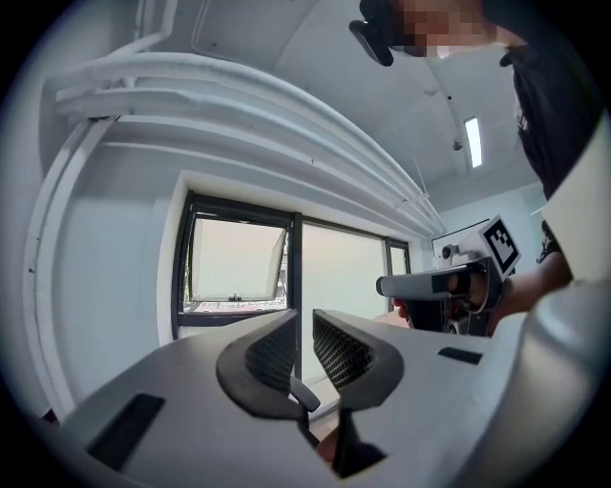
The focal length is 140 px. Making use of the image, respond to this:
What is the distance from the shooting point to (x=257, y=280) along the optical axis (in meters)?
1.33

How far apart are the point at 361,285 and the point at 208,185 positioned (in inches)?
77.41

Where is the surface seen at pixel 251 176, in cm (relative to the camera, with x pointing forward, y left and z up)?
(90.2, 36.6, 45.1)

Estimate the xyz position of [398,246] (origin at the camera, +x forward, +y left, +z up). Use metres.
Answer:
(2.436, -1.768, -0.076)

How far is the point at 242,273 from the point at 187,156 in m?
1.03

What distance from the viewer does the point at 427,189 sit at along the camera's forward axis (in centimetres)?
305.4

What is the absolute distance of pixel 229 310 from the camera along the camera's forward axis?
116.9 cm

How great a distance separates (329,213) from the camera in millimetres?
1347

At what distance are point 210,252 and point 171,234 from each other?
1.462 feet

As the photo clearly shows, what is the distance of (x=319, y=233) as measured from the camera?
1.57m

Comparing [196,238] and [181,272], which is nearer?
[181,272]

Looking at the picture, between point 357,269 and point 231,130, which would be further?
point 357,269

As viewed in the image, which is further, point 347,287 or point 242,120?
point 347,287

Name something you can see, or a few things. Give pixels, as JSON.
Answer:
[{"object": "window", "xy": [240, 272]}]

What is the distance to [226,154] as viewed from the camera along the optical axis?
0.82 metres

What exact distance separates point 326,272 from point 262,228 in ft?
2.69

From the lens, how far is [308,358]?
3.956 ft

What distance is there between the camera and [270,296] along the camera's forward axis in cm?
140.0
